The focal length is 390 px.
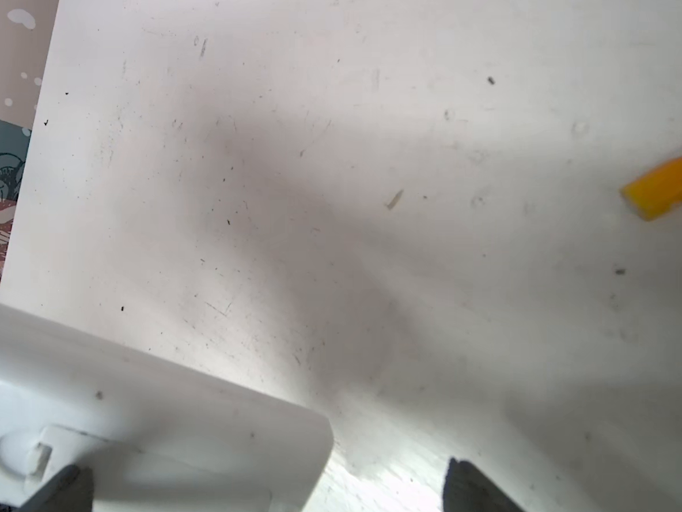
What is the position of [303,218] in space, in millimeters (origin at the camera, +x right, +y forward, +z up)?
(-18, 174, 16)

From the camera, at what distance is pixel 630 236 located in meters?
0.120

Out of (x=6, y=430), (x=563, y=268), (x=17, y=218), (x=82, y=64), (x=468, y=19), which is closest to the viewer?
(x=6, y=430)

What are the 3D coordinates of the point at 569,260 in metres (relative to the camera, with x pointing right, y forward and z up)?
(0.063, 0.126, -0.001)

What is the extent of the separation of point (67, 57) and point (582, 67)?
1.354ft

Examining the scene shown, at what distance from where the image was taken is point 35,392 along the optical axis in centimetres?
7.2

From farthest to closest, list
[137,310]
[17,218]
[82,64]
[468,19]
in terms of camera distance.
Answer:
[17,218]
[82,64]
[137,310]
[468,19]

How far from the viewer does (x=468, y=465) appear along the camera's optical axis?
9.6 cm

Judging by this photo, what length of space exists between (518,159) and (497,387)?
0.067 m

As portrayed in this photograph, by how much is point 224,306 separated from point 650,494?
0.529ft

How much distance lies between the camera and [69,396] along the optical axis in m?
0.074

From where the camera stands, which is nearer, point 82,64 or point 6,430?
point 6,430

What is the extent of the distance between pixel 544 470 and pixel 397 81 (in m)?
0.131

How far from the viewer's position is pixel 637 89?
0.123 metres

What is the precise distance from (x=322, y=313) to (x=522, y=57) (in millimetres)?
108

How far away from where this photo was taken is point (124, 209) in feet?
0.836

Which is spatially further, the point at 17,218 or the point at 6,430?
the point at 17,218

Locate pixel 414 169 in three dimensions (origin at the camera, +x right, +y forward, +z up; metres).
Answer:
(0.025, 0.151, 0.030)

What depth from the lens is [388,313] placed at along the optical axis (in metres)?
0.150

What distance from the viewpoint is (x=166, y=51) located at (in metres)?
0.245

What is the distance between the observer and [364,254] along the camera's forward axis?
0.158 meters

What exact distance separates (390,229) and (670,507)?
100 mm

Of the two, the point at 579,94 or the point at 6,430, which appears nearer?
the point at 6,430
